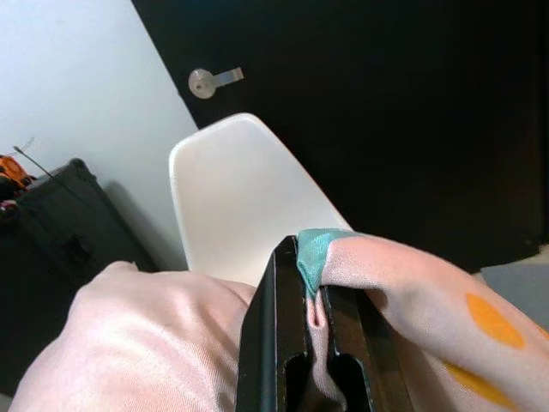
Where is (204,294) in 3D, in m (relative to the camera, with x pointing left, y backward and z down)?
(0.025, -0.121, 0.033)

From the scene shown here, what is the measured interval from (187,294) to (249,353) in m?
0.056

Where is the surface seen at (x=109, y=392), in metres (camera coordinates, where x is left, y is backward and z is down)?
(0.043, -0.089, 0.049)

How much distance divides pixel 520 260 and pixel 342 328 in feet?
4.014

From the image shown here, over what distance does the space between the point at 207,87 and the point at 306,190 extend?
34.5cm

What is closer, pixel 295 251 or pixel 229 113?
pixel 295 251

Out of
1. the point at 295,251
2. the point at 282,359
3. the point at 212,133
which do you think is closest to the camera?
the point at 282,359

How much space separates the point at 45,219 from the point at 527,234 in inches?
53.85

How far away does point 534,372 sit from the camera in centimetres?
7.0

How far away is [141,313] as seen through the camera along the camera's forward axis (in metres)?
0.113

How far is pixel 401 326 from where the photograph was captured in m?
0.076

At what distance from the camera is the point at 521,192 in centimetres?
93.4

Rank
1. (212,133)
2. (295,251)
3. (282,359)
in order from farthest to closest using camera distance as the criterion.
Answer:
(212,133) > (295,251) > (282,359)

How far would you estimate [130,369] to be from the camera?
9.3 cm

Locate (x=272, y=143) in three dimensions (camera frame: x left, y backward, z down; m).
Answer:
(0.006, -0.817, -0.137)

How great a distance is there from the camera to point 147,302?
0.394ft

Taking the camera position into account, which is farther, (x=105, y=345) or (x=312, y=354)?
(x=105, y=345)

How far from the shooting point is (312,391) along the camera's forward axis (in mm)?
66

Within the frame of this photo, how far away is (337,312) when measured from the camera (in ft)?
0.235

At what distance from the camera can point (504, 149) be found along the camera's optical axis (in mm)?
886

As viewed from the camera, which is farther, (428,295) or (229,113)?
(229,113)

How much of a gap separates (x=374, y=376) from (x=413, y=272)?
2.4 centimetres

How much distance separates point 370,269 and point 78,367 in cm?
8.9
